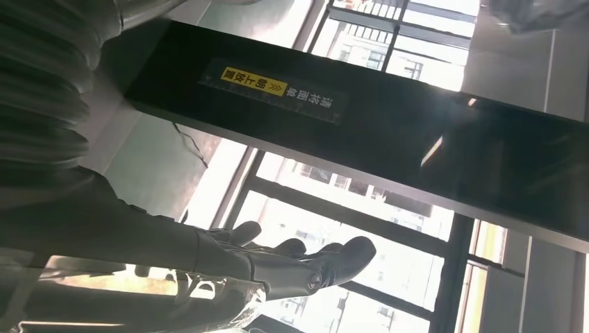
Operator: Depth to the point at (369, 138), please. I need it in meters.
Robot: 0.34 meters.
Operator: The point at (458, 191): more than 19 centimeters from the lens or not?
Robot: Yep.
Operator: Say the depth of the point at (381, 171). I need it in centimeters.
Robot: 33 centimeters.
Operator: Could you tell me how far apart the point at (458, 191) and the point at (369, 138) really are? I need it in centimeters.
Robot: 11 centimeters.
